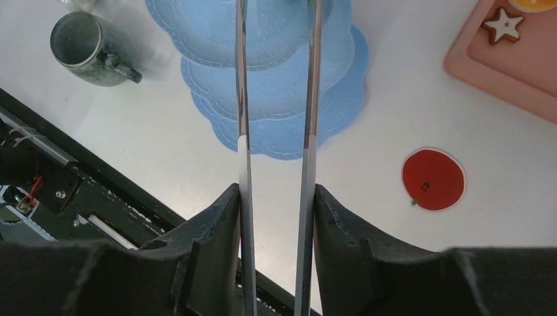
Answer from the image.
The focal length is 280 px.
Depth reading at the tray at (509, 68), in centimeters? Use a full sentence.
Measured from the camera, the tray at (509, 68) is 37.2 centimetres away.

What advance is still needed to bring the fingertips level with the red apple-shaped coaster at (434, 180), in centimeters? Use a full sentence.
Along the gripper's pointing direction, the red apple-shaped coaster at (434, 180) lies ahead of the fingertips by 13.9 centimetres.

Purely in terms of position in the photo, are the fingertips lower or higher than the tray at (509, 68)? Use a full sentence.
The fingertips are lower in the photo.

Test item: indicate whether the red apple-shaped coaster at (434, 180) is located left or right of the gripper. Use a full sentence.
The red apple-shaped coaster at (434, 180) lies to the gripper's right.

